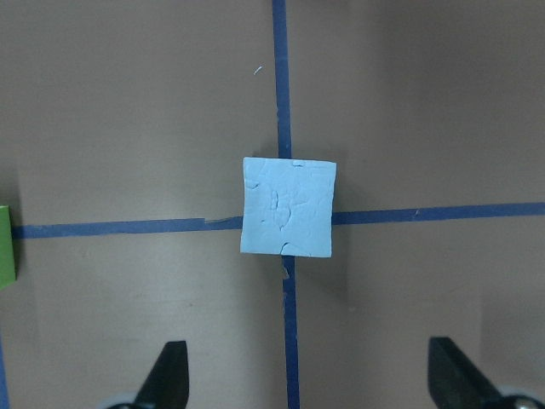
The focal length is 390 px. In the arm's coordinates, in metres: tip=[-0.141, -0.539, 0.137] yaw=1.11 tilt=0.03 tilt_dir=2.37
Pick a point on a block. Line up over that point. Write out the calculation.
Block: at (288, 206)
Spot straight below the gripper: (290, 262)
Error right in the image: about -0.003 m
Error up in the image: about 0.050 m
Image right, in the arm's axes = (cos(yaw), sin(yaw)) = (cos(1.11), sin(1.11)) = (0.445, 0.896)
Image up, in the arm's axes = (-sin(yaw), cos(yaw)) = (-0.896, 0.445)
Move = error right * image right + error up * image up = -0.003 * (0.445, 0.896) + 0.050 * (-0.896, 0.445) = (-0.046, 0.020) m
Goal = tip + move = (-0.141, -0.539) + (-0.046, 0.020) = (-0.187, -0.519) m
Length of the move = sqrt((-0.046)^2 + 0.020^2) = 0.050 m
Lined up before the move (within 0.02 m)? 0.050 >= 0.02, so no
